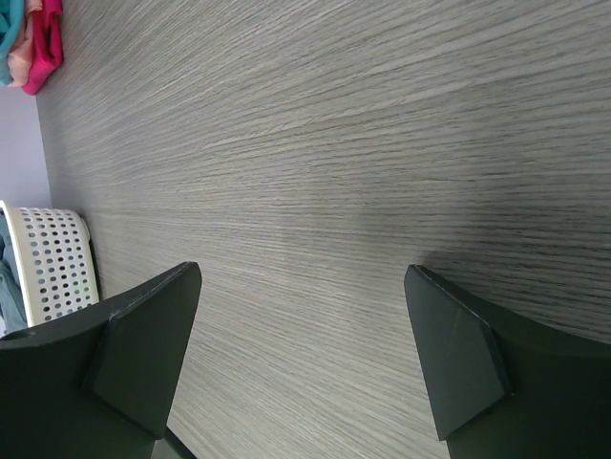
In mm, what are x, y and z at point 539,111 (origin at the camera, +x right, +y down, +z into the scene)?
(71, -36, 113)

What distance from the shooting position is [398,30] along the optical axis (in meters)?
0.142

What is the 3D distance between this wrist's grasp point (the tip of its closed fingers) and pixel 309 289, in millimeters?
52

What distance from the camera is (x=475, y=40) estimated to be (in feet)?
0.403

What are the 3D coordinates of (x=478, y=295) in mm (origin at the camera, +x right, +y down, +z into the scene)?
(62, 24, 134)

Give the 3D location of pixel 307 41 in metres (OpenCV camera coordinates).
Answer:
(0.000, -0.088, 0.176)

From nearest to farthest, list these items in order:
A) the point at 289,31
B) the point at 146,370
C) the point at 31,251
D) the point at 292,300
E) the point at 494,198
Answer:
the point at 146,370, the point at 494,198, the point at 289,31, the point at 292,300, the point at 31,251

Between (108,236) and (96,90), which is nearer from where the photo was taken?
(96,90)

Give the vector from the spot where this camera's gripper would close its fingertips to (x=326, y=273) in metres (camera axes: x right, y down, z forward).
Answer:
(0.012, 0.005, 0.039)

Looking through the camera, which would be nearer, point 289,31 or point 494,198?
point 494,198

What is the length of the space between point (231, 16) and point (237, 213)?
0.115m

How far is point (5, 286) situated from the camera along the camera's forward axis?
1.661 ft

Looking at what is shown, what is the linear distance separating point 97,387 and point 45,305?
46.2 cm

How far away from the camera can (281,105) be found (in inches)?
7.68

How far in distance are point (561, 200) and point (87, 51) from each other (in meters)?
0.473

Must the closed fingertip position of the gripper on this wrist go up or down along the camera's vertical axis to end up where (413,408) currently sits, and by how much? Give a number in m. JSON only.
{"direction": "down", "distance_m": 0.060}

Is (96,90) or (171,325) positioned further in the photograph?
(96,90)

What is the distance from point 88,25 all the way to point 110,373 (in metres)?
0.440

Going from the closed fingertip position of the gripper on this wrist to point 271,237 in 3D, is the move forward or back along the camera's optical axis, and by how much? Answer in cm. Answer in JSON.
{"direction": "forward", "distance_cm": 6.7}

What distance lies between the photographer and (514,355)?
0.072m

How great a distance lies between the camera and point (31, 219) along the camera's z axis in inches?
18.03

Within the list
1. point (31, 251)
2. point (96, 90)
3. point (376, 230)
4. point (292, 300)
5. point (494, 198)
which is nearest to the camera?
point (494, 198)

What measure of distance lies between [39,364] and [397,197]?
0.128m

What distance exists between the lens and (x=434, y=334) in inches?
4.54

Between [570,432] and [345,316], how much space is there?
0.411 ft

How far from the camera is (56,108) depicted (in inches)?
21.28

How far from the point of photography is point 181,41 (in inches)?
10.17
